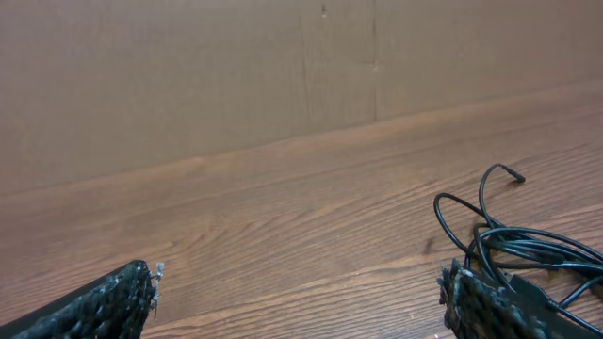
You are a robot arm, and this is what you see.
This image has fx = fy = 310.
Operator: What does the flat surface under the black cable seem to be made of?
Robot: Wood, or a wood-look laminate.
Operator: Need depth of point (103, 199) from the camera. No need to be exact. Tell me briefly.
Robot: Looks like 50 cm.
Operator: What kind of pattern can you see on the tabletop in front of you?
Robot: It has a streaky wood-grain pattern with darker and lighter brown lines.
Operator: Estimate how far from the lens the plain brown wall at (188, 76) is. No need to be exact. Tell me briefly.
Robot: Maybe 54 cm.
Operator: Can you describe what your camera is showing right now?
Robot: A brown wood-grain surface with a tangled black cable on its right side, a plain brownish upright panel behind it, and dark, textured gripper fingers at the two lower corners.
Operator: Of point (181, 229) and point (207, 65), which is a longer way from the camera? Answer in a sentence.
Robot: That's point (207, 65).
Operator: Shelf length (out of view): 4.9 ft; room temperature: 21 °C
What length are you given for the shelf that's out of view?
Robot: The shelf's length is given as 4.9 ft.
